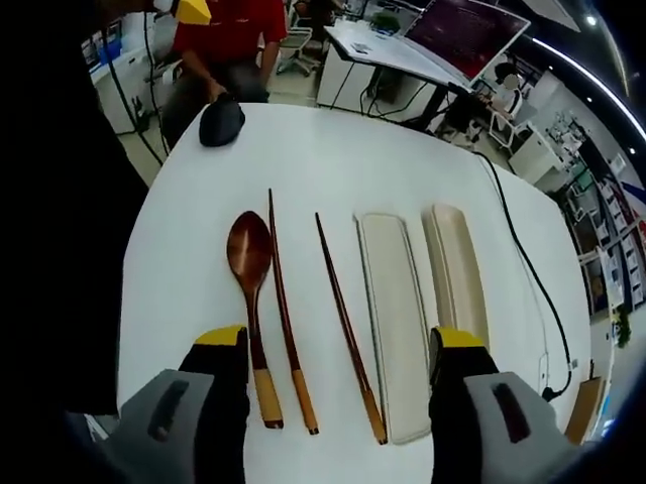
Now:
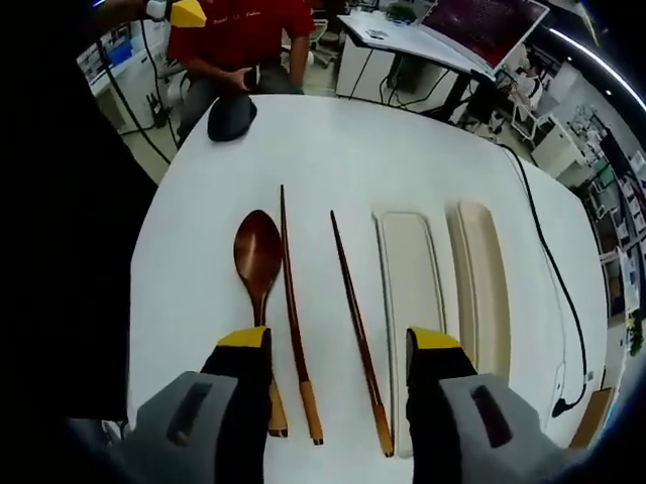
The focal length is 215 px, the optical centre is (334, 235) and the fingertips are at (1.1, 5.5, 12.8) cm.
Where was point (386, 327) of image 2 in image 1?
[369, 320]
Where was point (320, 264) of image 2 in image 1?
[306, 262]
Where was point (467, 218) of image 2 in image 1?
[441, 219]
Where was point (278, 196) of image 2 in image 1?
[266, 198]
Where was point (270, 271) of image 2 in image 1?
[261, 268]
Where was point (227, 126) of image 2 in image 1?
[218, 132]
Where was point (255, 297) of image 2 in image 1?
[248, 293]
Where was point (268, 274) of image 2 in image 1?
[260, 271]
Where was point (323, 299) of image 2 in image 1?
[310, 293]
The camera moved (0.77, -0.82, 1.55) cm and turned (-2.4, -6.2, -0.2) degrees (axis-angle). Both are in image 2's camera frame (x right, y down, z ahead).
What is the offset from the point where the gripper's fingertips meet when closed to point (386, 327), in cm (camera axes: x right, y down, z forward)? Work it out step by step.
Match in image 1: (369, 320)
Lens distortion: too large to triangulate
Depth ~ 15.7 cm
Right of the camera ~ 4.1 cm
Down from the camera ~ 7.4 cm
From the fingertips = (right, down, depth) - fingertips = (4.1, 7.4, 15.7) - (1.1, 5.5, 12.8) = (3.0, 1.9, 2.9) cm
Would the fingertips close on that exact spot? no
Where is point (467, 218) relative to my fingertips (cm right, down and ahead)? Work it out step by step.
Match in image 1: (441, 219)
Lens distortion: too large to triangulate
Depth ~ 19.5 cm
Right of the camera ~ 14.1 cm
Down from the camera ~ -1.8 cm
From the fingertips = (right, down, depth) - fingertips = (14.1, -1.8, 19.5) - (1.1, 5.5, 12.8) = (13.0, -7.3, 6.7) cm
Would the fingertips close on that exact spot? no
